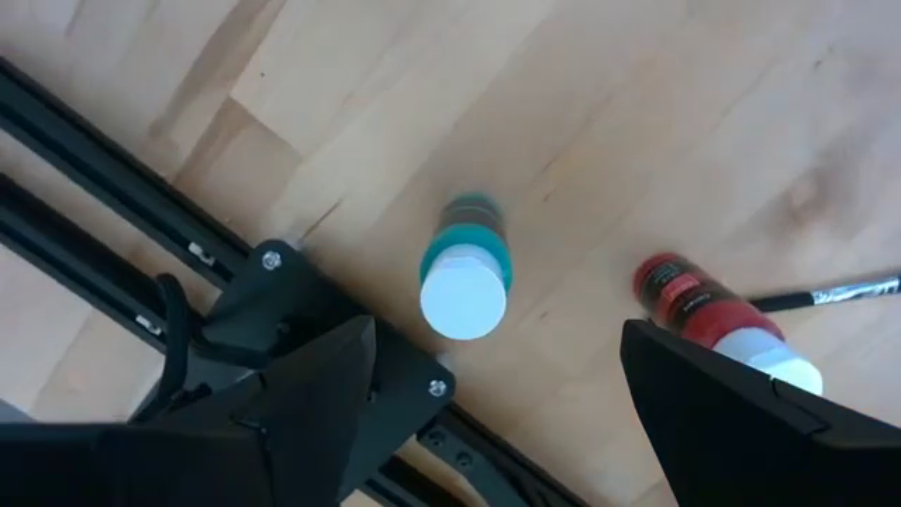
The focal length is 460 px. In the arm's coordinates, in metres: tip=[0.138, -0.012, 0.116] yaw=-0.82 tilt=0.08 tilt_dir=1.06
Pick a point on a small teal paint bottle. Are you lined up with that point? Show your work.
Small teal paint bottle: at (465, 282)
Where the gripper would land: (490, 290)
Offset right in the picture ≈ -0.007 m
Offset up in the picture ≈ 0.003 m
Picture right, in the arm's axes = (cos(yaw), sin(yaw)) = (cos(-0.82), sin(-0.82)) = (0.682, -0.731)
Picture up, in the arm's axes = (-sin(yaw), cos(yaw)) = (0.731, 0.682)
Move = offset right × picture right + offset up × picture up = -0.007 × (0.682, -0.731) + 0.003 × (0.731, 0.682) = (-0.003, 0.007) m
Goal = tip + move = (0.138, -0.012) + (-0.003, 0.007) = (0.135, -0.005) m
Length of the move = √((-0.003)² + 0.007²) = 0.008 m
Lined up (within 0.02 m)? 0.008 < 0.02, so yes
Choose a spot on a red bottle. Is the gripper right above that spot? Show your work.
Red bottle: at (704, 313)
Where the gripper would land: (490, 290)
Offset right in the picture ≈ 0.086 m
Offset up in the picture ≈ -0.022 m
Picture right, in the arm's axes = (cos(yaw), sin(yaw)) = (cos(-0.82), sin(-0.82)) = (0.682, -0.731)
Picture up, in the arm's axes = (-sin(yaw), cos(yaw)) = (0.731, 0.682)
Move = offset right × picture right + offset up × picture up = 0.086 × (0.682, -0.731) + (-0.022) × (0.731, 0.682) = (0.043, -0.078) m
Goal = tip + move = (0.138, -0.012) + (0.043, -0.078) = (0.181, -0.090) m
Length of the move = √(0.043² + (-0.078)²) = 0.089 m
Lined up (within 0.02 m)? 0.089 ≥ 0.02, so no
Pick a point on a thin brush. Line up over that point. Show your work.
Thin brush: at (831, 293)
Where the gripper would land: (490, 290)
Offset right in the picture ≈ 0.183 m
Offset up in the picture ≈ -0.034 m
Picture right, in the arm's axes = (cos(yaw), sin(yaw)) = (cos(-0.82), sin(-0.82)) = (0.682, -0.731)
Picture up, in the arm's axes = (-sin(yaw), cos(yaw)) = (0.731, 0.682)
Move = offset right × picture right + offset up × picture up = 0.183 × (0.682, -0.731) + (-0.034) × (0.731, 0.682) = (0.100, -0.157) m
Goal = tip + move = (0.138, -0.012) + (0.100, -0.157) = (0.238, -0.169) m
Length of the move = √(0.100² + (-0.157)²) = 0.186 m
Lined up before the move (within 0.02 m)? 0.186 ≥ 0.02, so no
